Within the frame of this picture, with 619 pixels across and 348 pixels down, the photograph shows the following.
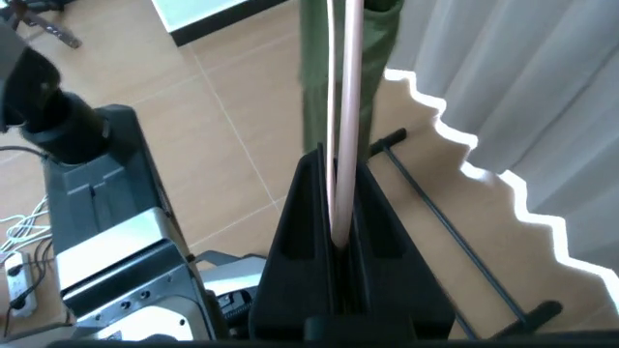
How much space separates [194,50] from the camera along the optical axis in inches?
62.92

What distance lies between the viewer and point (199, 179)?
1.247m

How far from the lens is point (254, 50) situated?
1.536 m

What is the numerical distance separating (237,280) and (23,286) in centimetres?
85.6

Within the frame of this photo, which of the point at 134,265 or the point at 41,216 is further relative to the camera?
the point at 41,216

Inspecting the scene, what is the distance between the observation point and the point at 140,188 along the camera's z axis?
43.0cm

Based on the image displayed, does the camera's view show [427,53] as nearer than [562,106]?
No

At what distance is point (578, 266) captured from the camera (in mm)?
921

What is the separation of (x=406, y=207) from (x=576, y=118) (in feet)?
1.685

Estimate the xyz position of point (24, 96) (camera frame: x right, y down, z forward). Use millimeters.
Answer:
(-302, -84, 330)

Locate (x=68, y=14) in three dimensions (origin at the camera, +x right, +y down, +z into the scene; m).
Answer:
(-1.454, -0.977, 1.878)

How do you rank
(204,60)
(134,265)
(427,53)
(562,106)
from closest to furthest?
(134,265)
(562,106)
(427,53)
(204,60)

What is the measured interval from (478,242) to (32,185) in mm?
1742

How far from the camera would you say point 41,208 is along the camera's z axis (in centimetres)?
125.4

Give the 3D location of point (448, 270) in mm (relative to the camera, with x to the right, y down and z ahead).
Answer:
(436, 296, 977)

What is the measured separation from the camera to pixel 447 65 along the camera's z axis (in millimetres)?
1022

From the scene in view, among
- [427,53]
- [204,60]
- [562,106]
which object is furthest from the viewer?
[204,60]

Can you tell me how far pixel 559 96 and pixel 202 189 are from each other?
3.760ft

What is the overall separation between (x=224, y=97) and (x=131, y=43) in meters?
0.730

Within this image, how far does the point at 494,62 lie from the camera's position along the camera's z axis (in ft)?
2.748

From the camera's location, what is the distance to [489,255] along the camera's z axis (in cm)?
97.2

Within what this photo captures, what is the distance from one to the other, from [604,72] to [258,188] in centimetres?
100.3
